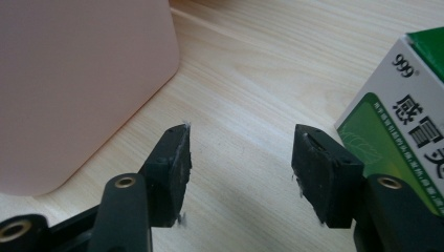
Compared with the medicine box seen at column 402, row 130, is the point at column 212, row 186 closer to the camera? no
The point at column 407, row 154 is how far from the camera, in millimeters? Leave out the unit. 102
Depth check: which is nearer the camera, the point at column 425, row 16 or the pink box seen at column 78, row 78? pink box seen at column 78, row 78
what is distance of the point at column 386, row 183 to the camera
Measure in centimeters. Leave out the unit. 6.7
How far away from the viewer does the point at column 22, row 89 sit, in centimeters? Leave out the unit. 10.0
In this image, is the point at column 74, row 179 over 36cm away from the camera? no
